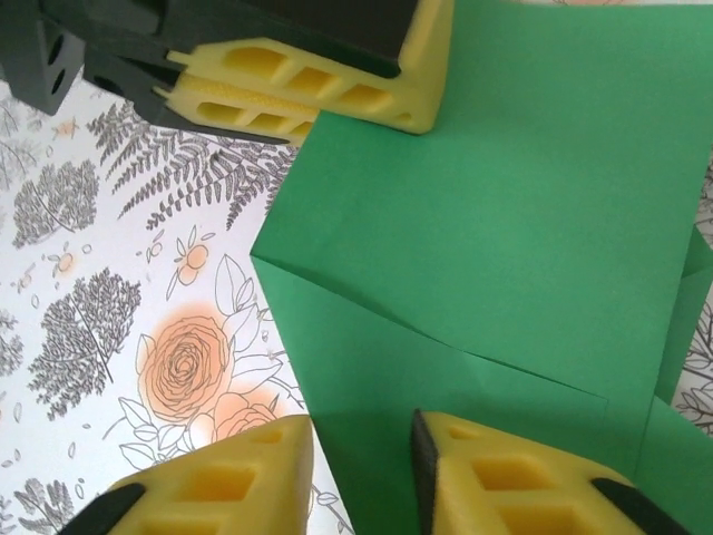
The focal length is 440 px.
Input: Are the camera and the spot at pixel 252,314 separated by more than 100 mm? Yes or no?
Output: Yes.
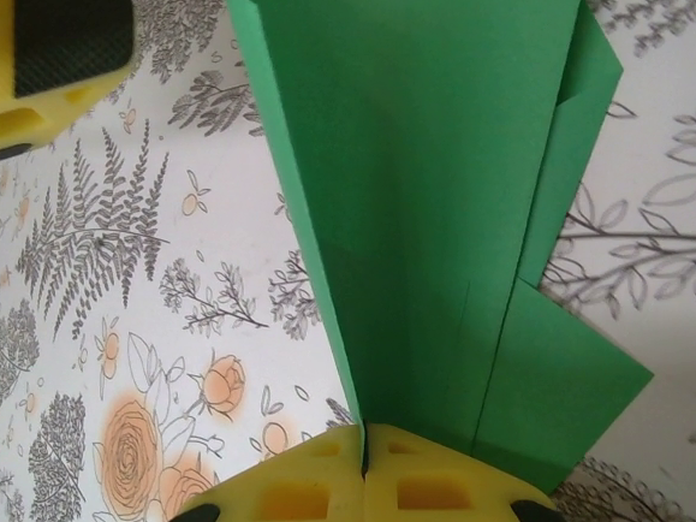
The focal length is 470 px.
Input: Are the camera and the spot at pixel 134,411 separated by more than 100 mm? Yes or no?
Output: Yes.
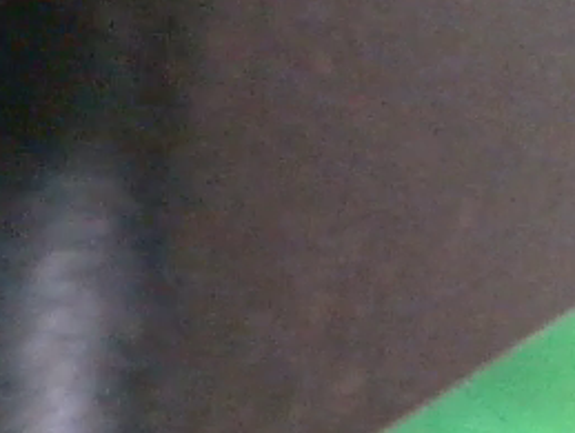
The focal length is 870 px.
Input: Are the camera and the spot at pixel 78,247 separated by more than 50 mm? Yes or no?
Output: No.
